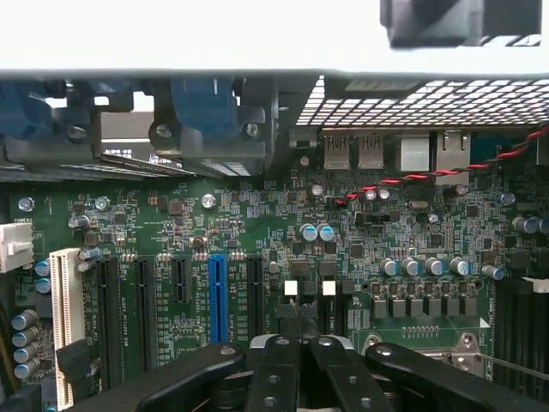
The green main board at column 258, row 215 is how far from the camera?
191 mm
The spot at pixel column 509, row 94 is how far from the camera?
107 mm
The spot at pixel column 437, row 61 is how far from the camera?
41 mm
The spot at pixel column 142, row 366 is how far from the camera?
190 mm
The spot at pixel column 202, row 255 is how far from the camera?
191 mm
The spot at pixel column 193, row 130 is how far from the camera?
78 mm
